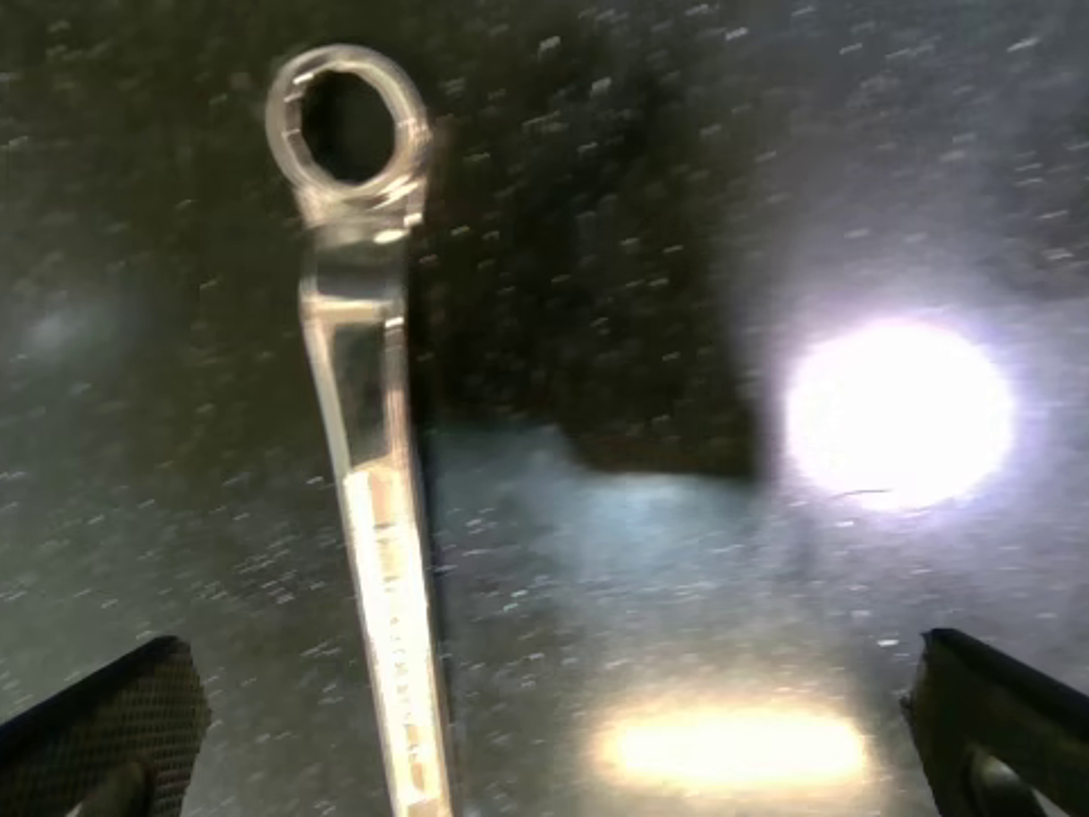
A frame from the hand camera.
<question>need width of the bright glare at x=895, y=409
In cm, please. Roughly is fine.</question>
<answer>4</answer>
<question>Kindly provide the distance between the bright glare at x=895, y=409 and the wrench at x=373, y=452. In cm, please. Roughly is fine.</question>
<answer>9</answer>
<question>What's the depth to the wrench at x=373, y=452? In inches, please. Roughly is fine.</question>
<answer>5</answer>
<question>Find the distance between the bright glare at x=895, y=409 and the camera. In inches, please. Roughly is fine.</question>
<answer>5</answer>
